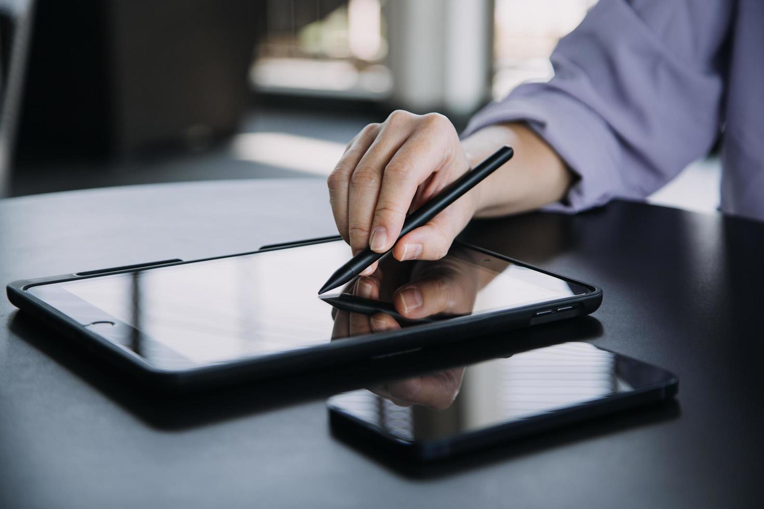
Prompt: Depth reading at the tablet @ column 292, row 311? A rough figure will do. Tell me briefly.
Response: Approximately 0.60 metres.

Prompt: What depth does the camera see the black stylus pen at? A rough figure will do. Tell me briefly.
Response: About 0.68 metres from the camera.

